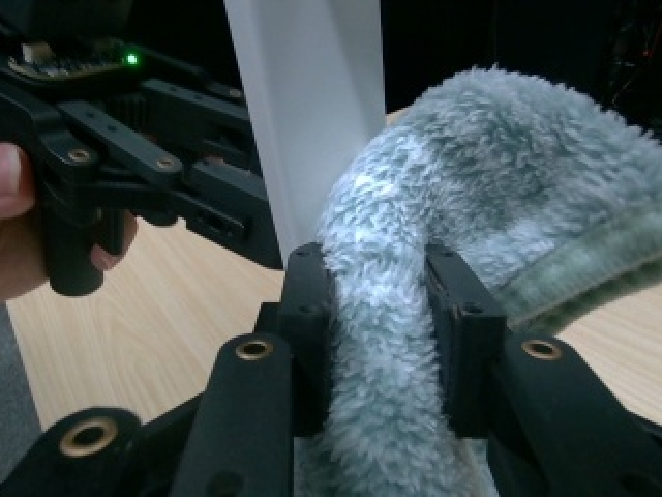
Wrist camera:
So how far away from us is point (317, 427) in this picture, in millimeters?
Estimated at 76 millimeters.
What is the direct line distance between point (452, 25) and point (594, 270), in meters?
Estimated: 1.629 meters.
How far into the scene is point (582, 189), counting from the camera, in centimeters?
Looks like 9.1 centimeters.
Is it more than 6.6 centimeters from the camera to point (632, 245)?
Yes
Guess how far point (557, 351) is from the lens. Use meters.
About 0.068 meters.
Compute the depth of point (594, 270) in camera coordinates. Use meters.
0.093 meters.
